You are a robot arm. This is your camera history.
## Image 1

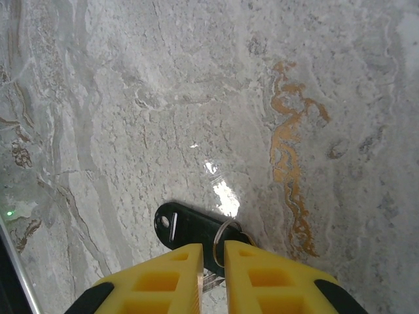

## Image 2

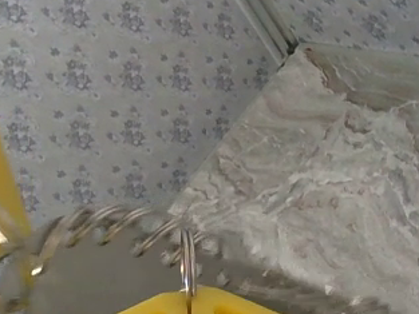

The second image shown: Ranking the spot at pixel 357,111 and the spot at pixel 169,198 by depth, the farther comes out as the spot at pixel 169,198.
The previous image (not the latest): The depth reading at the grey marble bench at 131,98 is 125 millimeters.
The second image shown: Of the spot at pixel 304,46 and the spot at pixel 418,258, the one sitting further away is the spot at pixel 304,46.
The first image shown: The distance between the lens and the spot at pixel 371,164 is 82 millimeters.
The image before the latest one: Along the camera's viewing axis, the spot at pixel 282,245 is 98 millimeters out.
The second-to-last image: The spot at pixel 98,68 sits 133 millimeters from the camera.
